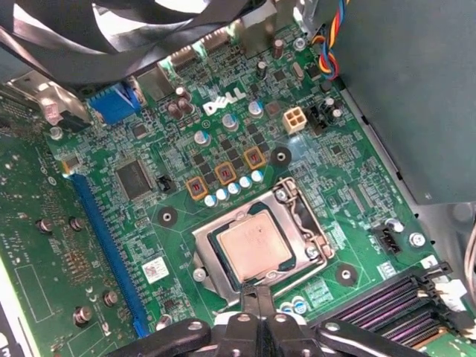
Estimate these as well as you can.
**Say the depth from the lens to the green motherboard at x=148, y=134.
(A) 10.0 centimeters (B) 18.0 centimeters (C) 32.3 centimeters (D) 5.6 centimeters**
(B) 18.0 centimeters

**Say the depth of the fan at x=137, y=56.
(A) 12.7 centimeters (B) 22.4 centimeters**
(A) 12.7 centimeters

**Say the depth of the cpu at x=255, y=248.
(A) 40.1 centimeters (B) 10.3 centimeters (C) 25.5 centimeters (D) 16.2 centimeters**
(D) 16.2 centimeters

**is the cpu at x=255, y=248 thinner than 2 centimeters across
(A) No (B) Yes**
(A) No

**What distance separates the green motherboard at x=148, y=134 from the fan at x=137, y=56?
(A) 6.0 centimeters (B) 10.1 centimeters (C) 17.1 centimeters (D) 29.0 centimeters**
(A) 6.0 centimeters

